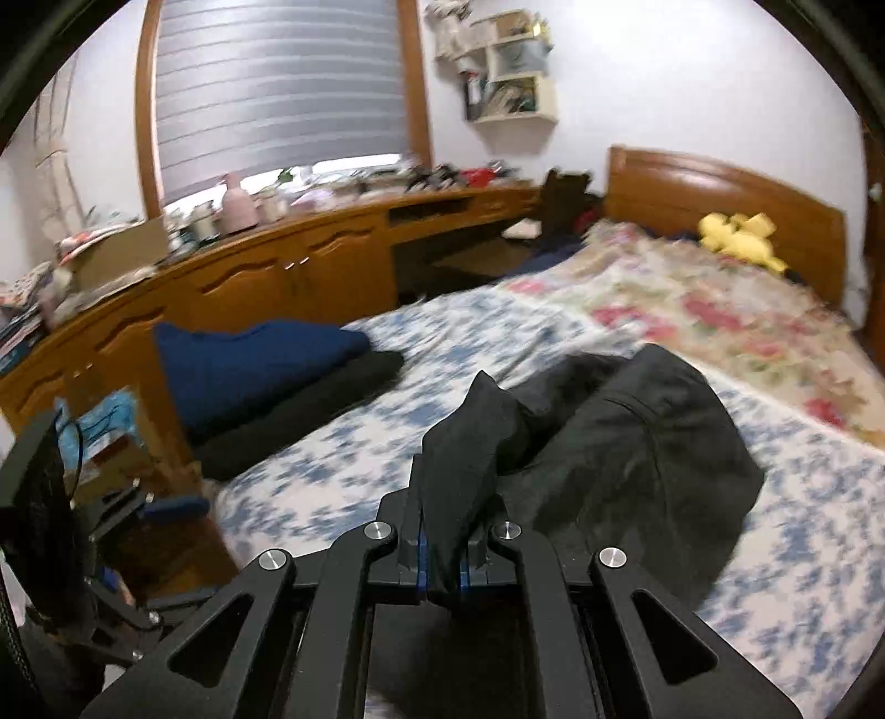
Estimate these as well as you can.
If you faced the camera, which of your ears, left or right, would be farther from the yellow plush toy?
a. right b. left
a. right
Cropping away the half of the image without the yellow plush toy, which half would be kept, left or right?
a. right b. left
a. right
